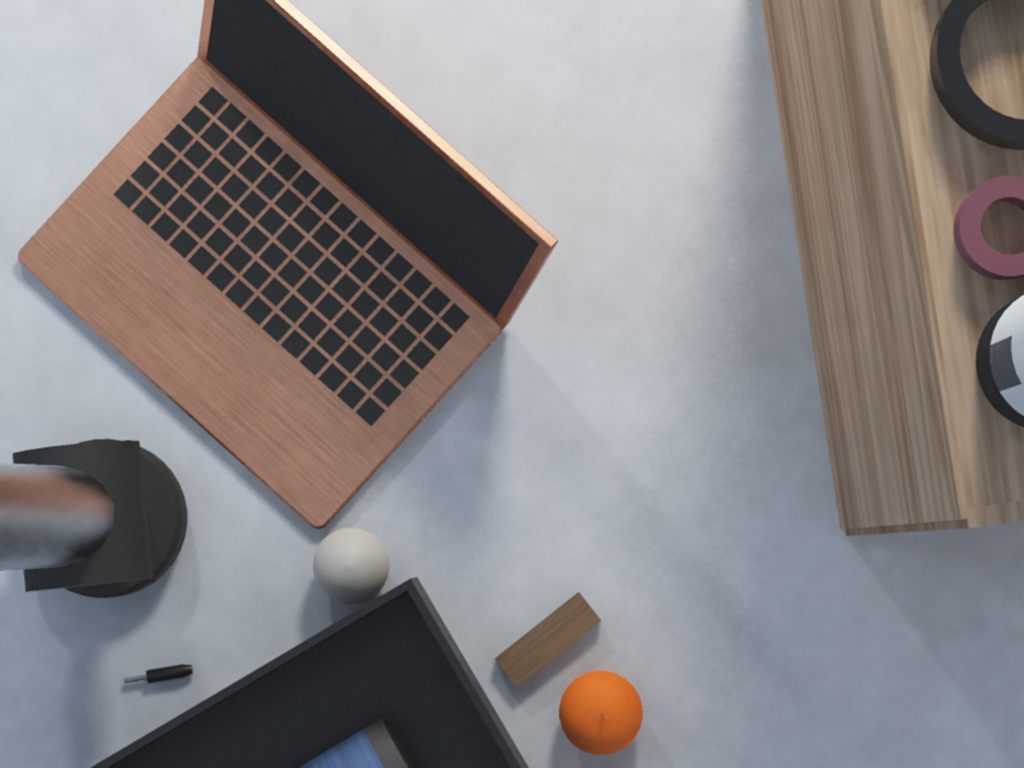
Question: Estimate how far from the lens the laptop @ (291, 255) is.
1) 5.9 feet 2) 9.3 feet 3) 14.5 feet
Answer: 1)

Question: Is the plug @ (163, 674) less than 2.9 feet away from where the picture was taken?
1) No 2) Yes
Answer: 1)

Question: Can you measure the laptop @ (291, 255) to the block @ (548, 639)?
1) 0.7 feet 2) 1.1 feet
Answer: 2)

